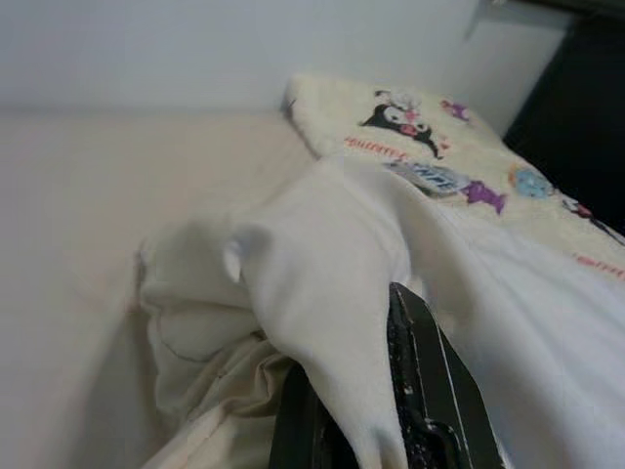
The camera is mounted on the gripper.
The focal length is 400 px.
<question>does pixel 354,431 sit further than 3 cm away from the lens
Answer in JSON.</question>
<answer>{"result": true}</answer>
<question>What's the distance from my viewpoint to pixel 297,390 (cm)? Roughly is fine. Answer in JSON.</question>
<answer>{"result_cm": 7}</answer>
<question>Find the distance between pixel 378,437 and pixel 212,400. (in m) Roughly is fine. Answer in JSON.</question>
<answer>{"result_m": 0.05}</answer>
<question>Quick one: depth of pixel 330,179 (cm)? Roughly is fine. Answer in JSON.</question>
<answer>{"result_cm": 12}</answer>
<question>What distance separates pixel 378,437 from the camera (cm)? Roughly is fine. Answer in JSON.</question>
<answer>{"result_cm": 6}</answer>
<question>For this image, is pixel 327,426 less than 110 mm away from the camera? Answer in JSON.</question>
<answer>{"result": true}</answer>
